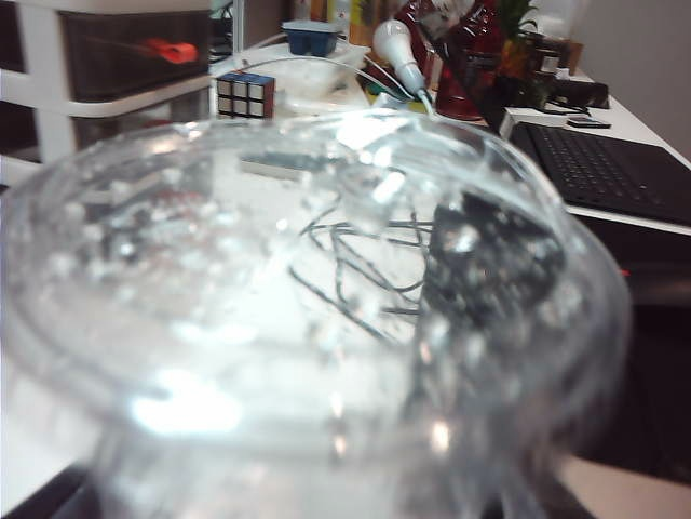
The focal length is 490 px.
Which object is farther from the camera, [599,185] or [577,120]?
[577,120]

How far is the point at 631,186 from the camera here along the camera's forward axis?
54.5 cm

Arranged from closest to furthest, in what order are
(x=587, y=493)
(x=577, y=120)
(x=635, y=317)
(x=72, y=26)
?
(x=587, y=493)
(x=72, y=26)
(x=635, y=317)
(x=577, y=120)

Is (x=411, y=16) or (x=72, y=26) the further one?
(x=411, y=16)

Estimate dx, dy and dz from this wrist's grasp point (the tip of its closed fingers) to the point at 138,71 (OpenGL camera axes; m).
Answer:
(-0.113, 0.145, -0.185)

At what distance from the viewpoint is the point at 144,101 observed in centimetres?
28.7

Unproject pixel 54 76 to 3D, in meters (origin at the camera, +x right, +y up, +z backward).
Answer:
(-0.150, 0.092, -0.245)

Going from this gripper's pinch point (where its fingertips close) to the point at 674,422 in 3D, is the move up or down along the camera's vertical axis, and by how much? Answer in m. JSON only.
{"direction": "down", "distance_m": 0.043}

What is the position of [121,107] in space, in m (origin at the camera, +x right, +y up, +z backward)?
(-0.129, 0.084, -0.272)

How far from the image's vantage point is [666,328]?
32.0 centimetres

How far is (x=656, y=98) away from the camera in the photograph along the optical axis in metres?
1.61

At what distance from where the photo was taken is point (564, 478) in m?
0.19

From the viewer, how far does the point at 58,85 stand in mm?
247

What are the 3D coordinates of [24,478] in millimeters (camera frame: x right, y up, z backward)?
(-126, -83, -186)

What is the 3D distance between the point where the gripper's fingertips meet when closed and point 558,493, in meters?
0.04

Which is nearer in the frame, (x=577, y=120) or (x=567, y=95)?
(x=577, y=120)

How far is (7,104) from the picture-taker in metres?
0.27

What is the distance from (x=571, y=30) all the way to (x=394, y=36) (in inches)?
37.00

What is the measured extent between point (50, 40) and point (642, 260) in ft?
1.42

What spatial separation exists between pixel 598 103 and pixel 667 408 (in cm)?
91.2

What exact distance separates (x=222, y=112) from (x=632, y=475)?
1.780 feet

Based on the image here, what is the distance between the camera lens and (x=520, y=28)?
0.90 meters

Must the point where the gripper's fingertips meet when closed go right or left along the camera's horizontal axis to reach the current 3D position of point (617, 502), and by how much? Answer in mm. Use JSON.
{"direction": "right", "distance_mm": 107}

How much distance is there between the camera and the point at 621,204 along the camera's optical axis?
0.50 m

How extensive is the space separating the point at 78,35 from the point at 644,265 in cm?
36.9

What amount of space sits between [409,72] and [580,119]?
318mm

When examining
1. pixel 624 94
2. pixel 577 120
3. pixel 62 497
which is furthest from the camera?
pixel 624 94
